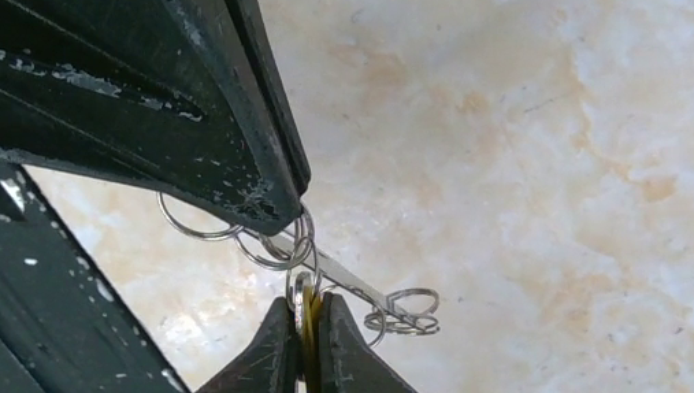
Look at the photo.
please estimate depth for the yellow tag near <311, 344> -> ~4.2 inches.
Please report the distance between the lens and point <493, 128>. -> ~12.0 inches.
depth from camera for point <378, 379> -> ~3.5 inches.
